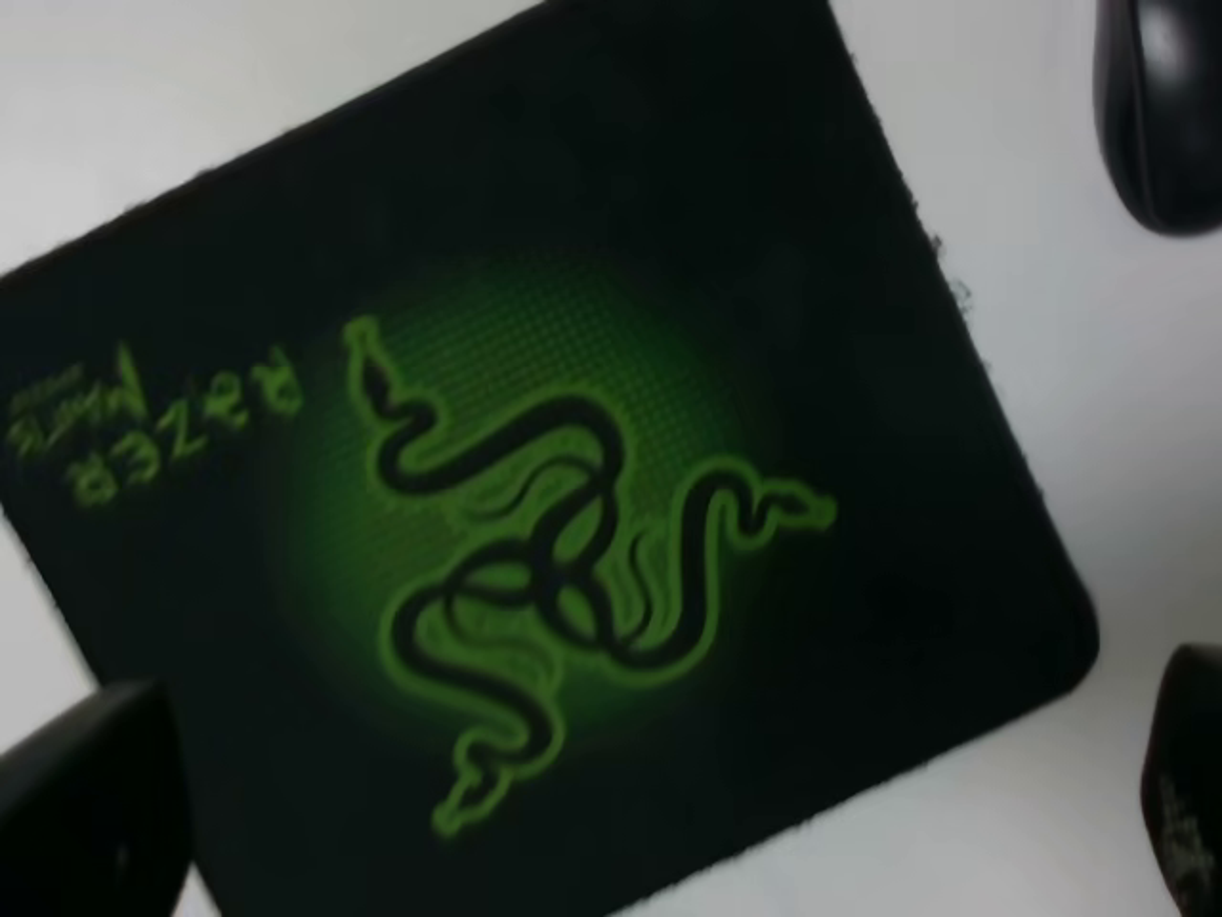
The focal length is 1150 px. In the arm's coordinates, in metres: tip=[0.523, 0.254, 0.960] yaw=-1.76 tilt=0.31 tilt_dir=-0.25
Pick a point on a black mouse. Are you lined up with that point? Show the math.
Black mouse: pixel (1159, 46)
Where the gripper would land: (615, 496)
Offset right in the picture ≈ 0.149 m
Offset up in the picture ≈ 0.124 m
Picture right, in the arm's axes = (cos(yaw), sin(yaw)) = (cos(-1.76), sin(-1.76)) = (-0.188, -0.982)
Picture up, in the arm's axes = (-sin(yaw), cos(yaw)) = (0.982, -0.188)
Move = offset right × picture right + offset up × picture up = 0.149 × (-0.188, -0.982) + 0.124 × (0.982, -0.188) = (0.094, -0.170) m
Target = tip + move = (0.523, 0.254) + (0.094, -0.170) = (0.617, 0.084) m
Length of the move = √(0.094² + (-0.170)²) = 0.194 m
Lined up (within 0.02 m)? 0.194 ≥ 0.02, so no
